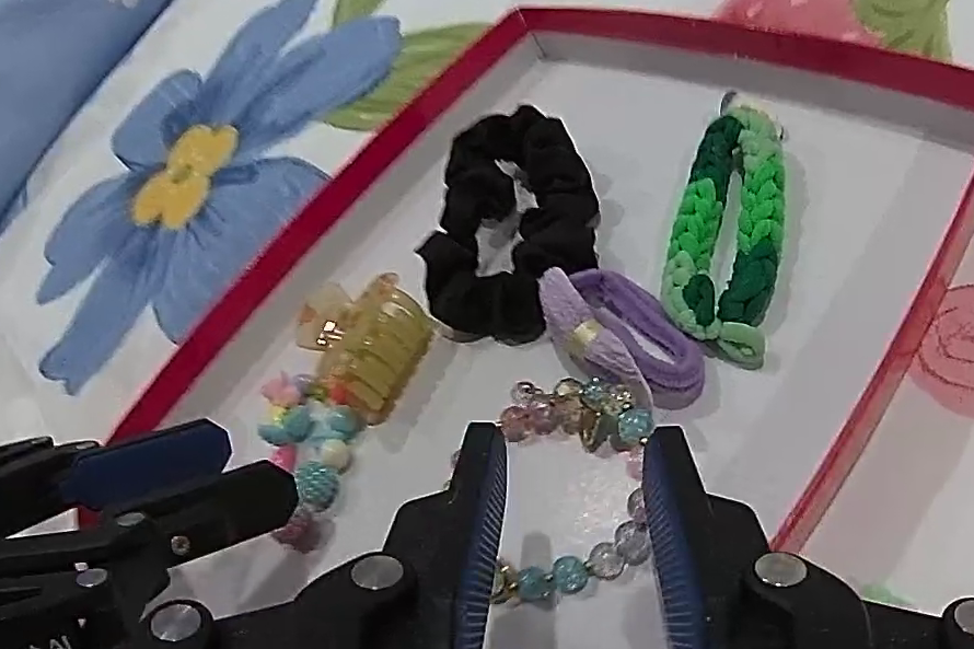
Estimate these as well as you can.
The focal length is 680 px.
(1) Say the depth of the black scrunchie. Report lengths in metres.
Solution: 0.199 m or so.
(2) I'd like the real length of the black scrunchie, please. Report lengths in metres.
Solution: I'd guess 0.077 m.
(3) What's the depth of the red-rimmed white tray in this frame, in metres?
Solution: The red-rimmed white tray sits about 0.189 m away.
